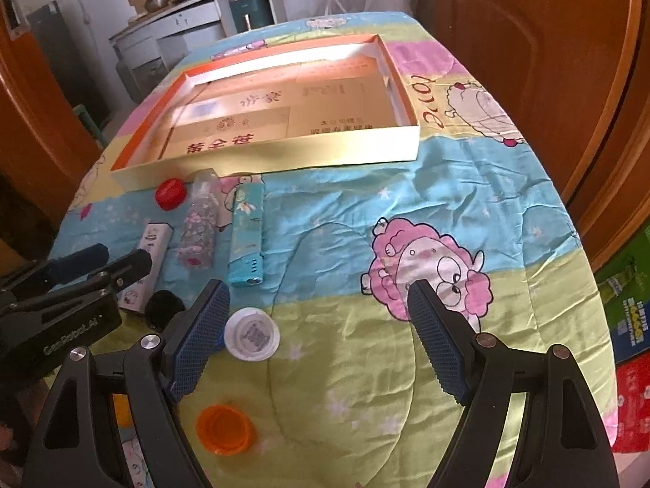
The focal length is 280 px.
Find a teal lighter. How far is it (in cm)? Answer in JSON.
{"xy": [246, 259], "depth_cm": 17.2}
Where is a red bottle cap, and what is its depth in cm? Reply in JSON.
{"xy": [170, 195], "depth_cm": 22.2}
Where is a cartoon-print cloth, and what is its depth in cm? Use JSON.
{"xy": [347, 404], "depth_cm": 11.7}
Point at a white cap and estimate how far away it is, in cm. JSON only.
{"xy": [251, 330], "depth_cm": 14.5}
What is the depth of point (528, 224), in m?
0.16
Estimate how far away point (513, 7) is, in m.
0.39
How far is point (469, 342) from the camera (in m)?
0.07
